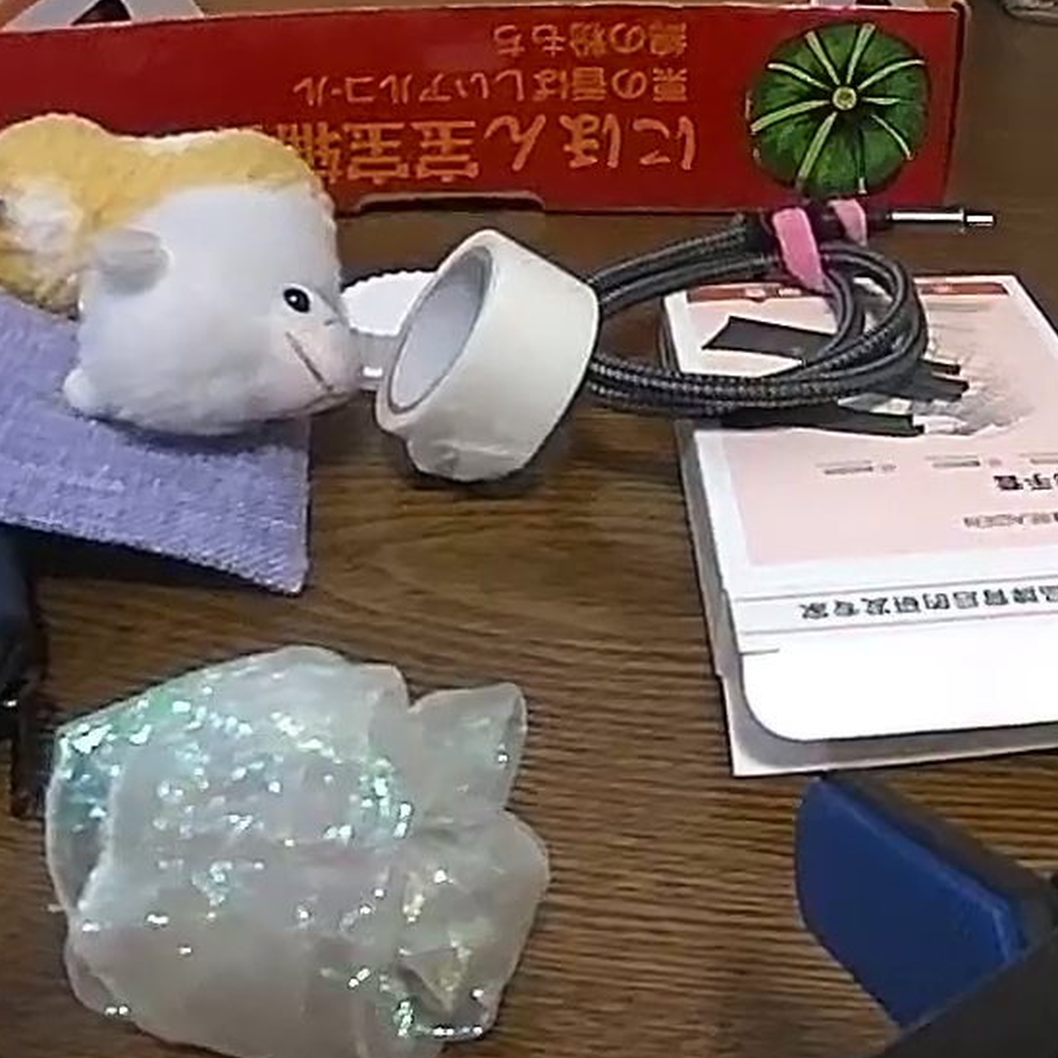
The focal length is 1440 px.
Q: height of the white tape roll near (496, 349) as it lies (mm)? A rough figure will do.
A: 54
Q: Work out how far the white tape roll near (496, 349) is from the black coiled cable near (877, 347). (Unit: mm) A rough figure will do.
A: 82
